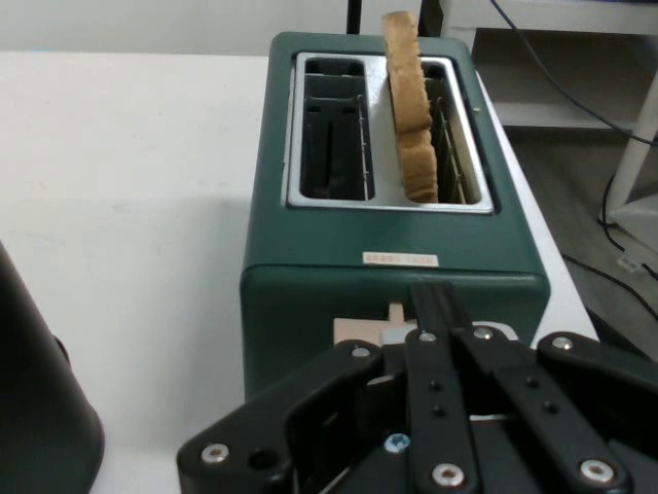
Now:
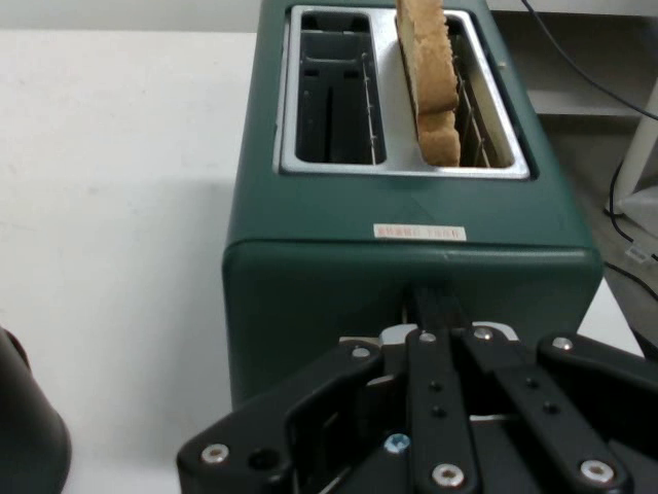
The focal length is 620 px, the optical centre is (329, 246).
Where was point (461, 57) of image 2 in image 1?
[444, 98]
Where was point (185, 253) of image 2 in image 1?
[200, 266]
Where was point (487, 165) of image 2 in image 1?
[462, 198]
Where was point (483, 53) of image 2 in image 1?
[461, 97]
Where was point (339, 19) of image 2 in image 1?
[338, 64]
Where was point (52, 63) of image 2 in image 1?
[76, 87]
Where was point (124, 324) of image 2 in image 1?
[147, 330]
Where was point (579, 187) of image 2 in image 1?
[573, 197]
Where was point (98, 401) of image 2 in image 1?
[125, 398]
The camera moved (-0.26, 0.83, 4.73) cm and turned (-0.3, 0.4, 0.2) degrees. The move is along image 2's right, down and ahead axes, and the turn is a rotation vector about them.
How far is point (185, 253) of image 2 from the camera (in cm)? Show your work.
In image 1: (200, 266)
Lens distortion: small
With the camera's turn undone = (200, 266) rotated by (0.3, -0.4, -0.2) degrees = (196, 263)
Disparity in x = 196 − 185 = 11 px
Pixels from centre = 196 − 329 = -133 px
Depth = (focal length × move right − pixels from centre × move ahead) / disparity = (620 × (-0.26) − (-133) × 4.73) / 11 = (-161.2 − (-629.09)) / 11 = 467.89 / 11 = 42.5 cm
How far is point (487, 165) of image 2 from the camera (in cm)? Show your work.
In image 1: (462, 198)
Lens distortion: small
With the camera's turn undone = (462, 198) rotated by (0.3, -0.4, -0.2) degrees = (457, 194)
Disparity in x = 457 − 487 = -30 px
Pixels from centre = 457 − 329 = 128 px
Depth = (focal length × move right − pixels from centre × move ahead) / disparity = (620 × (-0.26) − 128 × 4.73) / (-30) = (-161.2 − 605.44) / (-30) = -766.64 / (-30) = 25.6 cm
